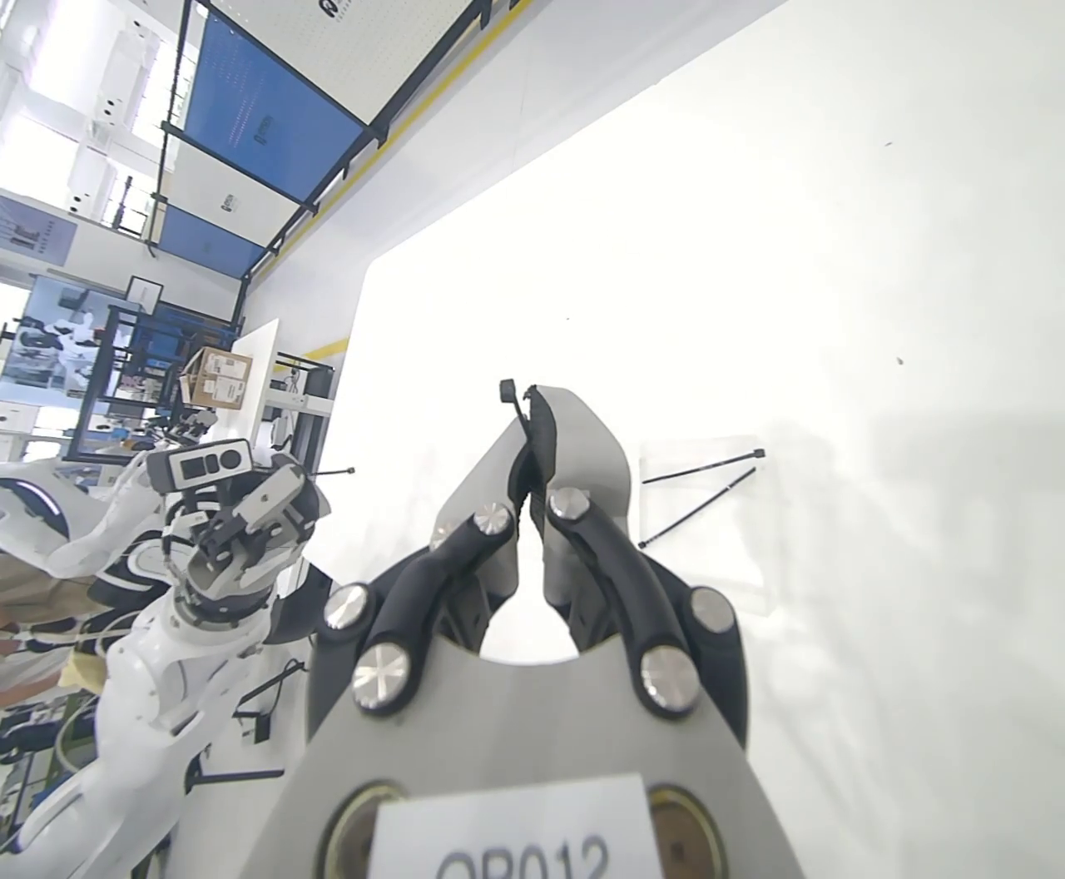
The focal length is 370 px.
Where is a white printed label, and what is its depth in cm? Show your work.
Pixel: (589, 828)
Opposite edges: (375, 826), (651, 826)
Size in pixels = 651 - 375 = 276 px
Real size ≈ 3.3 cm
Depth = focal length * real size / size in pixels = 370 * 3.3 / 276 = 4.4 cm
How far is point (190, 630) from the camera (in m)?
0.302
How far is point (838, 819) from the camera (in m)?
0.185
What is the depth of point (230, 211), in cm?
340.3
